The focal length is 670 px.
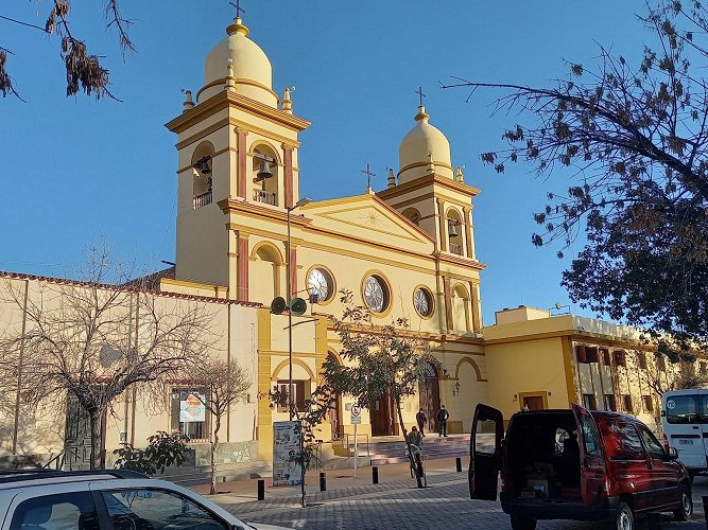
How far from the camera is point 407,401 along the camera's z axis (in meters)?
31.6

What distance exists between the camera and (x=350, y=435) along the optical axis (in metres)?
27.6

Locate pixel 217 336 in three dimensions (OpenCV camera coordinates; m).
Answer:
(-4.59, 2.40, 22.52)

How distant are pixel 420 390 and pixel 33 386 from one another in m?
20.5

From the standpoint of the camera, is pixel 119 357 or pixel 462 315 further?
pixel 462 315

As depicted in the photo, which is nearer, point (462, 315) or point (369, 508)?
point (369, 508)

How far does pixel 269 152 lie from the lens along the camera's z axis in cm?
2942

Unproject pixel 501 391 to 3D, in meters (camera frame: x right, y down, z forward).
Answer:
(8.11, 6.97, 36.76)

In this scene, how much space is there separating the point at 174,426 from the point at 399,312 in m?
14.6

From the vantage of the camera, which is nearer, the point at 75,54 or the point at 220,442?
the point at 75,54

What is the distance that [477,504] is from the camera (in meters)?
13.4

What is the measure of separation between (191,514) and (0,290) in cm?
1537

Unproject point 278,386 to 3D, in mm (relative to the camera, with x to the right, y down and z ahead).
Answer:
(-2839, 4581, 25296)

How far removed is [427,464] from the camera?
2474 centimetres

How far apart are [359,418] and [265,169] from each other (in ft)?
36.3

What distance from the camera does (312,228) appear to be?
96.2 ft

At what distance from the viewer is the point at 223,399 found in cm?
2009

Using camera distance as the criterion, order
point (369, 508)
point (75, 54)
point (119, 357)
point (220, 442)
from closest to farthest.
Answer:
1. point (75, 54)
2. point (369, 508)
3. point (119, 357)
4. point (220, 442)

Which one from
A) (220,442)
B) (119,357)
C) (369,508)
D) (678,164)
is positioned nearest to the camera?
(678,164)

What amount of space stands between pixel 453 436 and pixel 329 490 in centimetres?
1459

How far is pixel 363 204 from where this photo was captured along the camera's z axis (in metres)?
32.7

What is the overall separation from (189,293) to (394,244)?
13017 millimetres

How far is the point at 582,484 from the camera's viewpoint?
8385 mm
